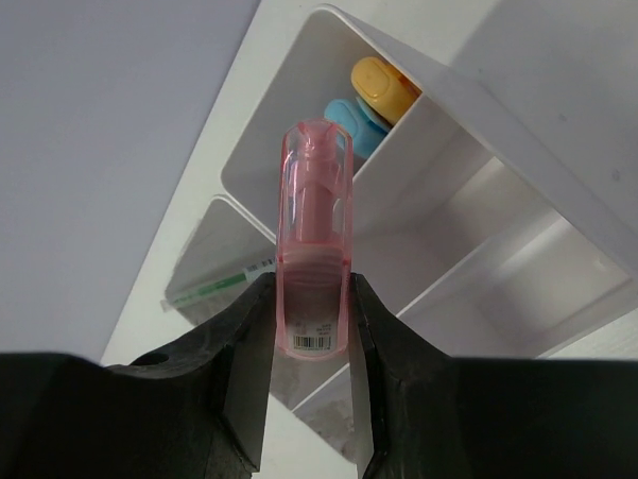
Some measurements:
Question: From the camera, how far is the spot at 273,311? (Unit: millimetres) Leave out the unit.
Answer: 123

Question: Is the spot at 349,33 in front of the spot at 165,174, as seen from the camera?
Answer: Yes.

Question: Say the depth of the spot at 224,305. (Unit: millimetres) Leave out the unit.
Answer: 268

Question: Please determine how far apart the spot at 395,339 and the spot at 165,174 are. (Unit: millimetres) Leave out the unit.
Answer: 443

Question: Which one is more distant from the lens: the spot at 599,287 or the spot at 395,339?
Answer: spot at 599,287

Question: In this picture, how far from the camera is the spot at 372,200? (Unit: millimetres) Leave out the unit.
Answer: 195

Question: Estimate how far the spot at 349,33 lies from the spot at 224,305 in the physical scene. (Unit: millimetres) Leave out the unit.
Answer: 178

